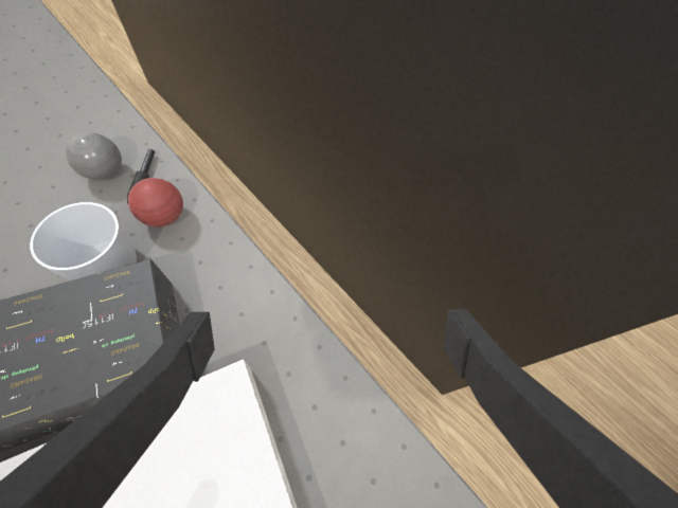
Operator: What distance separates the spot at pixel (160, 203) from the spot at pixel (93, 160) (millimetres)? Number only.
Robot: 77
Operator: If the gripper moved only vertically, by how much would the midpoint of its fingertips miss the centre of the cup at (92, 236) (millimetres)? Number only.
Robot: 190
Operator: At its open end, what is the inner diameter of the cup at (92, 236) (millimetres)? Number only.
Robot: 51
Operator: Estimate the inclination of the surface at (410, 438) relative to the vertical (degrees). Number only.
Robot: 90
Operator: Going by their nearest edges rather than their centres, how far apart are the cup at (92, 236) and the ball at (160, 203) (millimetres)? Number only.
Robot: 12
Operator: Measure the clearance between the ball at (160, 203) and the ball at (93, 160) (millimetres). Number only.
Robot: 38
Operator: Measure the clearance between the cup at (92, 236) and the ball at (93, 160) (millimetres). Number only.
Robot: 52
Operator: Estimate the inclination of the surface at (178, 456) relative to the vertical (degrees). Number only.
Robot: 90
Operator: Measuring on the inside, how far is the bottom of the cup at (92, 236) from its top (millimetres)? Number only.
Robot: 42
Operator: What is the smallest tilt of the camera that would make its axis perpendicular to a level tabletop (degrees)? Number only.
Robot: 29
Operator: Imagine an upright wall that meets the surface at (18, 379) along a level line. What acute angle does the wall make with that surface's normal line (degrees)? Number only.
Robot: 0
